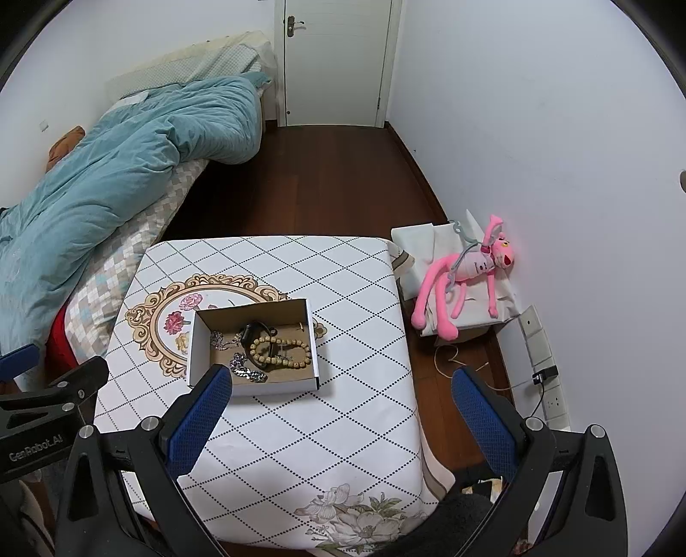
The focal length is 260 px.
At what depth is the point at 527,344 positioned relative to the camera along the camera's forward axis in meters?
0.662

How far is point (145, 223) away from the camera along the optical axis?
1.786 ft

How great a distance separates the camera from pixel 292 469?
11.83 inches

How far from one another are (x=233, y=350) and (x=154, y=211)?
0.506m

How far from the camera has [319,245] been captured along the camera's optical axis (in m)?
0.535

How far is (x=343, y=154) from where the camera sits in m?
1.640

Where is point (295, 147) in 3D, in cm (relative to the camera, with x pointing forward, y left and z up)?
(168.5, 33.1, 103.4)

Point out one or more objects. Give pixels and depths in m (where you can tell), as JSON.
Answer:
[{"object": "table", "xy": [356, 429], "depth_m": 0.341}, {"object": "white door", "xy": [339, 60]}, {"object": "blue duvet", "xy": [107, 163]}, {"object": "open cardboard box", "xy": [200, 349], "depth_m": 0.347}, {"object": "wooden bead bracelet", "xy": [281, 352]}, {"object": "silver chain", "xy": [249, 374]}]

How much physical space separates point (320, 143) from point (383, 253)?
63.05 inches

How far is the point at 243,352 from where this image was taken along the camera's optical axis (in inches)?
15.47

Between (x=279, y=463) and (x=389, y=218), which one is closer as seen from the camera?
(x=279, y=463)

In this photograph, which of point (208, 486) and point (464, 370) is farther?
point (208, 486)

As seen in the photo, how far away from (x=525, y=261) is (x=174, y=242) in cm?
96.1

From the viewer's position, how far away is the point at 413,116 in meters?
1.410

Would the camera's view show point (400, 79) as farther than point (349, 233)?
Yes

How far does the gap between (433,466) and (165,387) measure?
0.464 metres

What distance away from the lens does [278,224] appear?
1192mm

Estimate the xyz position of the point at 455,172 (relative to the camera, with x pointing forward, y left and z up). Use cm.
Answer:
(102.7, -51.7, 53.4)
